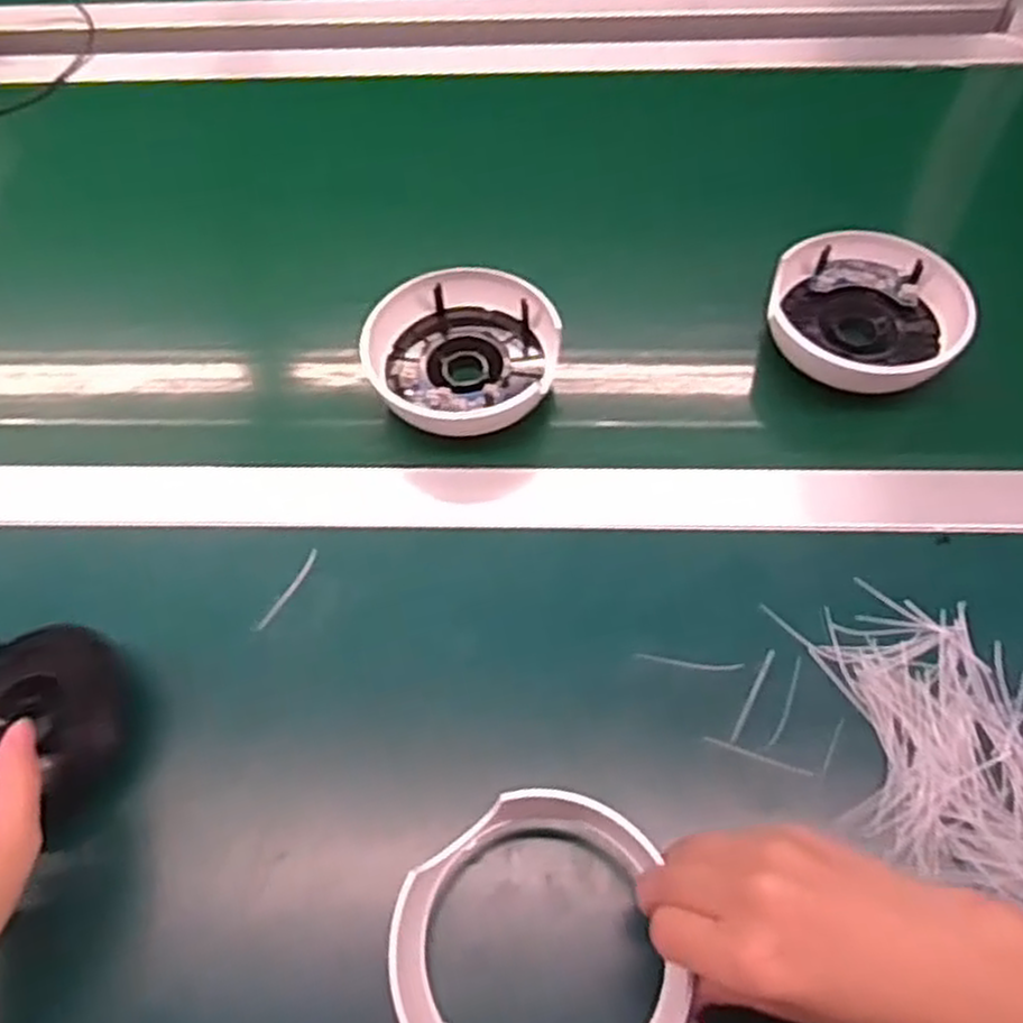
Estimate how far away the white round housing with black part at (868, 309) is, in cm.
52.3
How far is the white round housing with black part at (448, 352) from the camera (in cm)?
51.9
